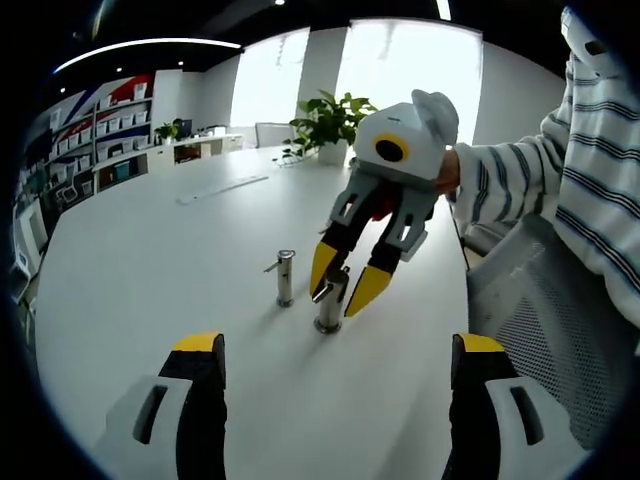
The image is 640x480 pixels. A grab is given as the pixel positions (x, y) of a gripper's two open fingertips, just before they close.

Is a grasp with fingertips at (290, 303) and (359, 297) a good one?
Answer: Yes

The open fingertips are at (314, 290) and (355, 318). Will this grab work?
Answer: Yes

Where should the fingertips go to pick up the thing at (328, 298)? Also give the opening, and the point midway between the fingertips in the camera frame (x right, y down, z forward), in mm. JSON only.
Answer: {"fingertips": [[323, 279], [341, 332]], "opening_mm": 64, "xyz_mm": [-2, 51, 182]}

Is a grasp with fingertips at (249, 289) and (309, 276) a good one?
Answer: Yes

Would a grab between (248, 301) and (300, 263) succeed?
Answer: Yes

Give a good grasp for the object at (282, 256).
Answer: [[275, 270], [296, 286]]

